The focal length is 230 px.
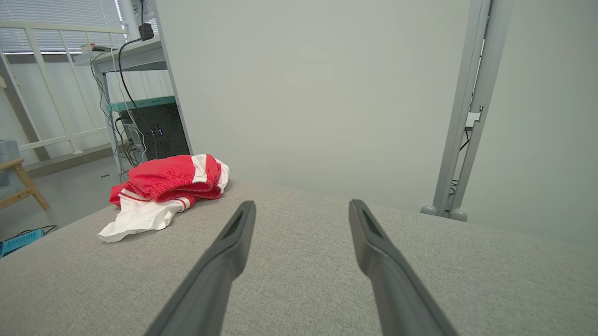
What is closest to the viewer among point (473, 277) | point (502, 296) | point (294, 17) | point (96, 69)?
point (502, 296)

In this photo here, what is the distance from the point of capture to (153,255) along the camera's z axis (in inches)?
11.98

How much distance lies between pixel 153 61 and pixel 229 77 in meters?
0.48

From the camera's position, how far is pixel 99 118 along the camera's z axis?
2023mm

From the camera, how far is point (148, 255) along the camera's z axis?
11.96 inches

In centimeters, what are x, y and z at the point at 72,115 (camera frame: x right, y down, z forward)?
(-184.7, -57.7, 179.9)

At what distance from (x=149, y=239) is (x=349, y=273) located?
0.29m

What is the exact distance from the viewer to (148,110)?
1507mm

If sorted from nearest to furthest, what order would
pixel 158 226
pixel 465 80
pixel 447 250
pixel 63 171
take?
pixel 447 250 → pixel 158 226 → pixel 465 80 → pixel 63 171

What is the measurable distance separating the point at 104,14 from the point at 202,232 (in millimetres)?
2758

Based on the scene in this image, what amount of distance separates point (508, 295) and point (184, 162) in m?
0.52

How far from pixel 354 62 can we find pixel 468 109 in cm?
29.5

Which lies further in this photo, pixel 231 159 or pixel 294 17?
pixel 231 159

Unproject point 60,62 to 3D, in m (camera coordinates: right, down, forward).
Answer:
(-1.966, -1.020, 1.787)

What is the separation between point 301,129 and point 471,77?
0.45 meters

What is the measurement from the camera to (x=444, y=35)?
48.1 centimetres

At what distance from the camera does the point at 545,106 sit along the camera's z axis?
445 mm

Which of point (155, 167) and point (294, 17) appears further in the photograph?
point (294, 17)

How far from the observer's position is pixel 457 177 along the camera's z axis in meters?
0.58

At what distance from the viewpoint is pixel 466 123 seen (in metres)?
0.53

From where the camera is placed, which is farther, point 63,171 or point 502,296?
point 63,171

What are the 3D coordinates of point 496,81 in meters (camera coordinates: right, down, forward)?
(0.421, -0.222, 0.474)

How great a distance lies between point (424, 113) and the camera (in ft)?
1.82
